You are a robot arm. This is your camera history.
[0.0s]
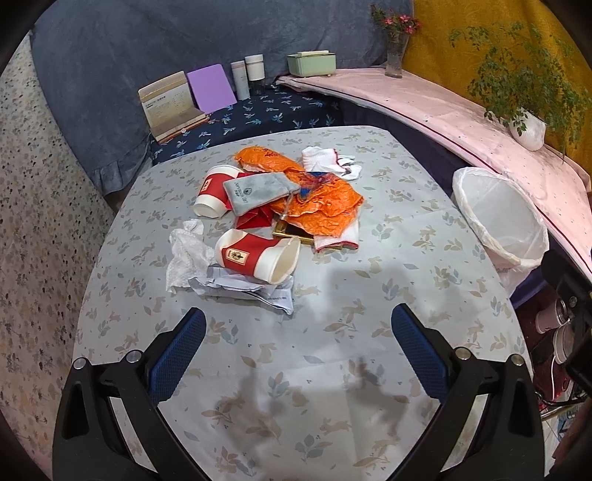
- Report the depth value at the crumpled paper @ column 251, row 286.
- approximately 22.2 cm
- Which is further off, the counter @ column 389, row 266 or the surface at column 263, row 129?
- the surface at column 263, row 129
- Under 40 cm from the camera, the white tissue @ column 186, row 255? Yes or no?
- yes
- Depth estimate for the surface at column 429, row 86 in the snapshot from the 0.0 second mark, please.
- approximately 80.2 cm
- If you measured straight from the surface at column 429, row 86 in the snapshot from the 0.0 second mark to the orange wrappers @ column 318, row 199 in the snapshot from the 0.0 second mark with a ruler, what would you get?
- approximately 109.9 cm
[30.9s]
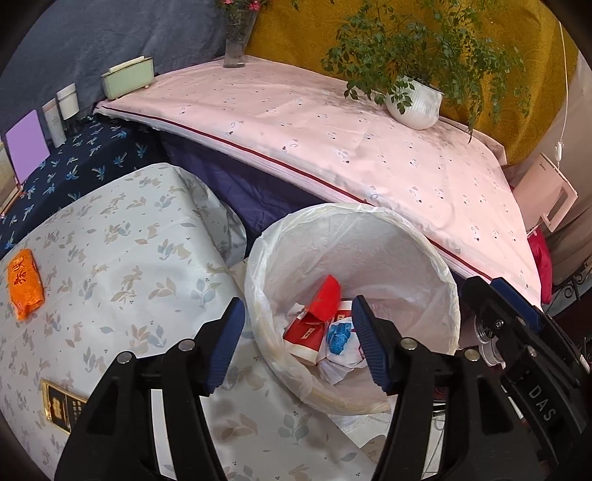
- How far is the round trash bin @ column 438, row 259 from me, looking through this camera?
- approximately 25.7 cm
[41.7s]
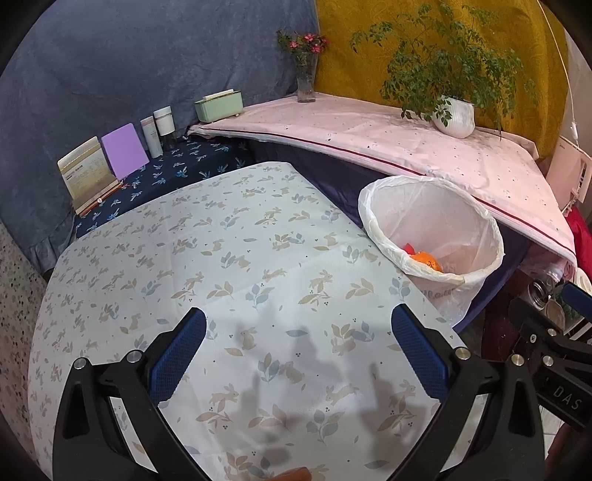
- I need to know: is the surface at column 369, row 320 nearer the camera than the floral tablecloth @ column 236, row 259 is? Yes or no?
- yes
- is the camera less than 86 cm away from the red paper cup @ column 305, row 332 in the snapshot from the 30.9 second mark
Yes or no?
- yes
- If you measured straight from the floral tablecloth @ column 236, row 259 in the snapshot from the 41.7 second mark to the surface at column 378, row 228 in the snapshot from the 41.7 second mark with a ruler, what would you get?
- approximately 19.6 cm
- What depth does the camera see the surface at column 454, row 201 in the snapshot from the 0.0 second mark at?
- approximately 33.2 cm
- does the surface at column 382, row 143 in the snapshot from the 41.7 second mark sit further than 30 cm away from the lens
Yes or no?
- yes
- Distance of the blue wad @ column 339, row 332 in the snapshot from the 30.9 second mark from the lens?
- approximately 35.5 cm
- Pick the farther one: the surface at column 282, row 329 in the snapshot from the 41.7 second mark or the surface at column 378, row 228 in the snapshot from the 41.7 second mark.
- the surface at column 378, row 228 in the snapshot from the 41.7 second mark
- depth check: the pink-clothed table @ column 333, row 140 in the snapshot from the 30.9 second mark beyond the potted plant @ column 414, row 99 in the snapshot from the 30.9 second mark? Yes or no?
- no
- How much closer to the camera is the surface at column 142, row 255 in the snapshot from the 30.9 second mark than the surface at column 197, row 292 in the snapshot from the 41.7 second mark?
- 3.6 cm
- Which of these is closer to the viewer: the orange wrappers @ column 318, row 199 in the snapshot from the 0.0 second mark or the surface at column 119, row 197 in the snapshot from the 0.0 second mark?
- the orange wrappers @ column 318, row 199 in the snapshot from the 0.0 second mark
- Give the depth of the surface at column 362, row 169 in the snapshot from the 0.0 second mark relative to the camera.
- approximately 39.6 cm
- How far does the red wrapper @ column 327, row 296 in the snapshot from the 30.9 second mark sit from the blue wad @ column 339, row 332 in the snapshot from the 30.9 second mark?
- approximately 6.6 cm
